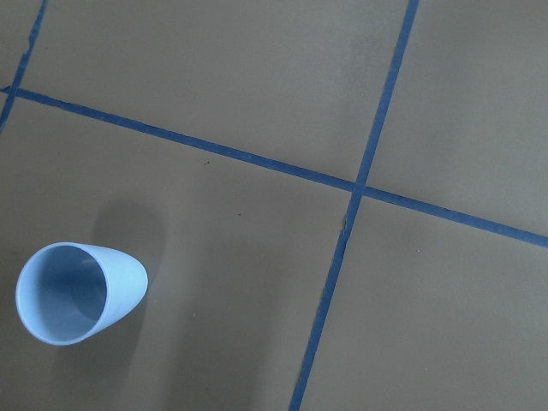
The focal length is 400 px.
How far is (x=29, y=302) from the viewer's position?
1.026ft

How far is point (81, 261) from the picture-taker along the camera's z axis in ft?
1.236

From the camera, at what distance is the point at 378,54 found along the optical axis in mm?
415

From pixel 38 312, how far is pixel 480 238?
0.402 meters

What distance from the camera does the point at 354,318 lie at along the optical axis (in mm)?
388

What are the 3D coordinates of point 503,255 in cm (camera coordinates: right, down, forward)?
(22.2, 5.0, 38.3)

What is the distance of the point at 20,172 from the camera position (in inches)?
17.02

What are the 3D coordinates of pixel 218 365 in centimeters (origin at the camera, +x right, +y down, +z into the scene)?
(-5.6, 16.0, 39.3)

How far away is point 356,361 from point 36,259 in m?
0.298

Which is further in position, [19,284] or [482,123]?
[482,123]

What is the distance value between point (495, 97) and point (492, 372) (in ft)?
0.883

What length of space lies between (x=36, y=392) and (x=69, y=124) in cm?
28.3

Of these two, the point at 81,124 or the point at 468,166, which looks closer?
the point at 468,166

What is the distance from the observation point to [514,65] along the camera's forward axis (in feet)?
1.320

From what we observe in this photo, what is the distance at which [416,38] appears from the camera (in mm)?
413

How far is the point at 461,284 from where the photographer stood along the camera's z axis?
384 mm

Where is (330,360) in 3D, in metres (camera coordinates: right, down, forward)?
(0.054, 0.152, 0.386)

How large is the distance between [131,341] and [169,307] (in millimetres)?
52

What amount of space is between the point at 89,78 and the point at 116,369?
0.313 metres

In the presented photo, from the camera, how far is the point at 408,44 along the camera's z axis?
0.413m

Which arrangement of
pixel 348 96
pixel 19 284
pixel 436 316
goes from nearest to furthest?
1. pixel 19 284
2. pixel 436 316
3. pixel 348 96

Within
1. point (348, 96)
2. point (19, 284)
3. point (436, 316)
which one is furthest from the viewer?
point (348, 96)
